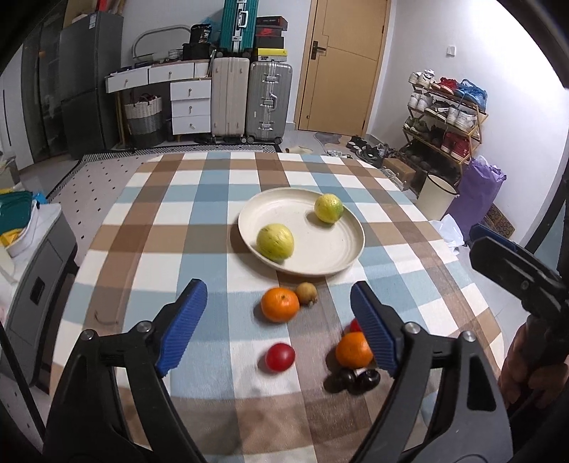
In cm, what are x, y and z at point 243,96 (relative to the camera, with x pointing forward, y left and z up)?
(153.3, 28.2, 101.0)

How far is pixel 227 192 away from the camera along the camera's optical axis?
16.30 inches

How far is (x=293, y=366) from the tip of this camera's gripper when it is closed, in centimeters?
12.9

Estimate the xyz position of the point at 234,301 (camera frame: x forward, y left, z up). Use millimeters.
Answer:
(243, 52, -93)

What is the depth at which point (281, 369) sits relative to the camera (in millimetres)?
170

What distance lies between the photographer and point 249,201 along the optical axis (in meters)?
0.355

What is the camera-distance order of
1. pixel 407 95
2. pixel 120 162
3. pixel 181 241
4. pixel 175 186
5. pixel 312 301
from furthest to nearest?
pixel 407 95, pixel 120 162, pixel 175 186, pixel 181 241, pixel 312 301

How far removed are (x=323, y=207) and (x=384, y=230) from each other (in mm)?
142

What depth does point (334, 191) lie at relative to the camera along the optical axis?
47.2 centimetres

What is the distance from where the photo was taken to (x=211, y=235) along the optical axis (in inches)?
12.64

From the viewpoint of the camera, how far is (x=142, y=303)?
215 mm

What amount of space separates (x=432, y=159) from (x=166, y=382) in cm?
190.0

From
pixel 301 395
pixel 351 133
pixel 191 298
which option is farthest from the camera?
pixel 351 133

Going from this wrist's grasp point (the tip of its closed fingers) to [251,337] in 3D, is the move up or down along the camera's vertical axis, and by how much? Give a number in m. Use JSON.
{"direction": "down", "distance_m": 0.089}

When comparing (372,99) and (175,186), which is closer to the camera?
(175,186)

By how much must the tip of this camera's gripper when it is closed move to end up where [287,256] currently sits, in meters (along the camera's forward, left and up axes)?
(0.146, -0.011, -0.009)

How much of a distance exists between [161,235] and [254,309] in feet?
0.606

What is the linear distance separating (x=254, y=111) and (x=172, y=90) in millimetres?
713

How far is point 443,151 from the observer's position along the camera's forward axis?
3.794 ft

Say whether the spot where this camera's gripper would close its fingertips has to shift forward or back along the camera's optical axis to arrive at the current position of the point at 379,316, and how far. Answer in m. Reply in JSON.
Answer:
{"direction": "back", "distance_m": 0.053}

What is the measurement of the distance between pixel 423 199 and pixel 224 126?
5.302ft

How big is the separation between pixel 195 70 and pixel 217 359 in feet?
6.067

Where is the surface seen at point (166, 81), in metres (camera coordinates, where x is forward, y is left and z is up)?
(1.293, 0.883, 1.115)

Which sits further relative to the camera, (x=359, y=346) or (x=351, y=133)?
(x=351, y=133)

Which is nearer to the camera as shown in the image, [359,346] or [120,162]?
[359,346]

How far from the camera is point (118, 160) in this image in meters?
1.399

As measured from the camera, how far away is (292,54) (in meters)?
1.704
